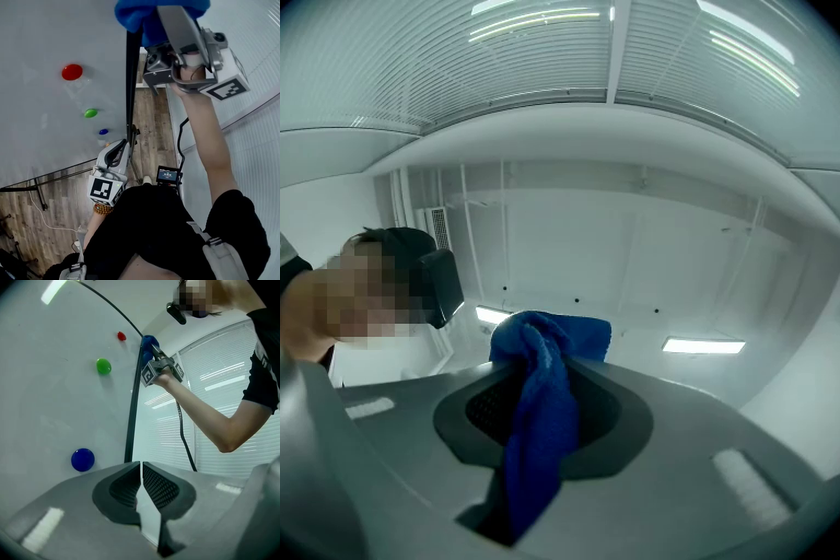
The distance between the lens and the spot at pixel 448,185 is 4.9 ft.
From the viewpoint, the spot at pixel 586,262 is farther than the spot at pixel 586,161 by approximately 1.3 ft.
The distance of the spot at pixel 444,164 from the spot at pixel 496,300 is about 5.7 ft.
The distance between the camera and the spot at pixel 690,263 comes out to 5.0 ft.
